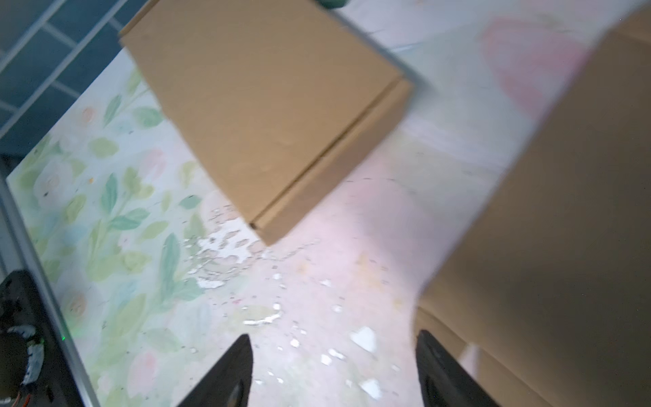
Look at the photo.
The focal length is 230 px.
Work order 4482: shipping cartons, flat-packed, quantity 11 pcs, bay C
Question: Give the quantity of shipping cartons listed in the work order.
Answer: The work order lists 11 pcs of shipping cartons.

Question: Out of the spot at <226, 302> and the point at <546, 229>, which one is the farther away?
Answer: That's the spot at <226, 302>.

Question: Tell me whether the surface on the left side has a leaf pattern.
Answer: Yes, green leaves are printed on the surface there.

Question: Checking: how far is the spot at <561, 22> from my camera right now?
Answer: Somewhere near 212 mm.

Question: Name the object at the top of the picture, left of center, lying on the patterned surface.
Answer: a closed cardboard box

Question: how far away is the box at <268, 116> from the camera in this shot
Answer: Its depth is about 192 mm.

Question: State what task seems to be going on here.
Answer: The gripper seems to be handling or packing cardboard boxes on a table.

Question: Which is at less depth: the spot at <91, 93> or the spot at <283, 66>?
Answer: Going with the spot at <283, 66>.

